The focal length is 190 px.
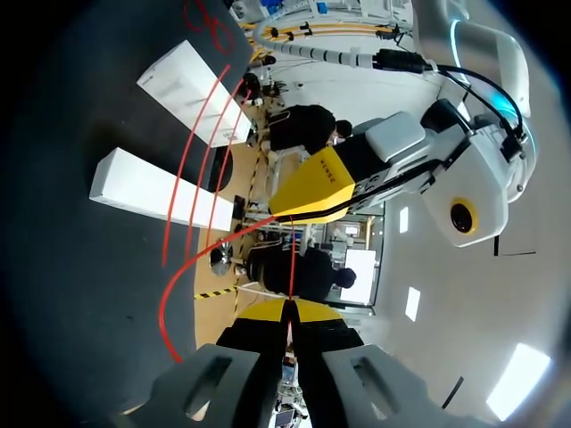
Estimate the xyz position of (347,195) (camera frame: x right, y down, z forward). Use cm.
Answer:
(3.0, -1.2, 9.6)

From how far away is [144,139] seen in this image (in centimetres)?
25.2

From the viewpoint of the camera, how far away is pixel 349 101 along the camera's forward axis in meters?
2.512

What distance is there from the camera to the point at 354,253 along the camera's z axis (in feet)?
6.667

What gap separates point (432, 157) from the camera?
9.0cm

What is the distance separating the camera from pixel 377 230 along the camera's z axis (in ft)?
17.076

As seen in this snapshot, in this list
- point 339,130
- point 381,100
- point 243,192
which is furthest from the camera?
point 381,100

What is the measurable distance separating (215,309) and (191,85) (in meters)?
1.873

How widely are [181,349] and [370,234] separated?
5604 mm

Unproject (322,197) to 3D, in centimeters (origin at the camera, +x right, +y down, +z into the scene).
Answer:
(1.6, -1.0, 9.2)

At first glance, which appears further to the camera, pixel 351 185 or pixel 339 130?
pixel 339 130

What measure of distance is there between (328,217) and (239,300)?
2.252 meters

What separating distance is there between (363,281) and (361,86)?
2.660 m

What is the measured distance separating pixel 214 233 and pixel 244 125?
53.81 inches

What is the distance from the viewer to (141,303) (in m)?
0.258

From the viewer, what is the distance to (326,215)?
0.378 feet

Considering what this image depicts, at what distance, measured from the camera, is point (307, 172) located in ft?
0.316

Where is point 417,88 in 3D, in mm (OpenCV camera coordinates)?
(1874, -1913, 1797)

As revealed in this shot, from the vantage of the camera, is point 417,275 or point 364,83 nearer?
point 364,83

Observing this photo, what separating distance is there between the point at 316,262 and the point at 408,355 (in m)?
2.758

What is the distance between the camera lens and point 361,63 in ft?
0.247

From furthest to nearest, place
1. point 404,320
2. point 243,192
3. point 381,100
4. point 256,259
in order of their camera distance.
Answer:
point 404,320 → point 381,100 → point 243,192 → point 256,259
